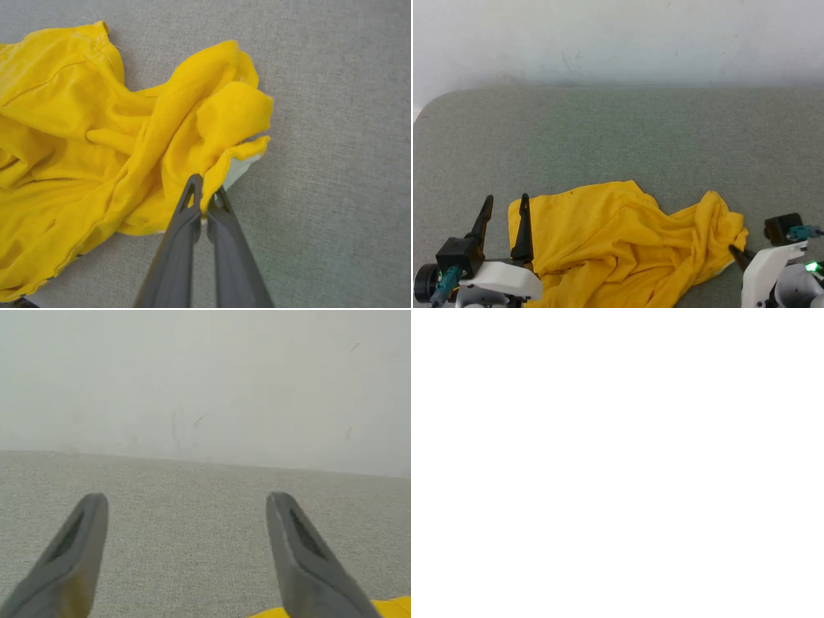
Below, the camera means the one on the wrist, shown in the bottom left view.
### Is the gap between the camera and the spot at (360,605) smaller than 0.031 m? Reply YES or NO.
NO

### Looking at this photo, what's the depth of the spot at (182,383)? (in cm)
Around 56.8 cm

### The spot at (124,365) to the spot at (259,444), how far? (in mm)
Around 230 mm

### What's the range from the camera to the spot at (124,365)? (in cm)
Around 55.1 cm

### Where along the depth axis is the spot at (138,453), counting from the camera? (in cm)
Around 62.6 cm

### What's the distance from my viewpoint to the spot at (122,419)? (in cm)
Around 59.6 cm

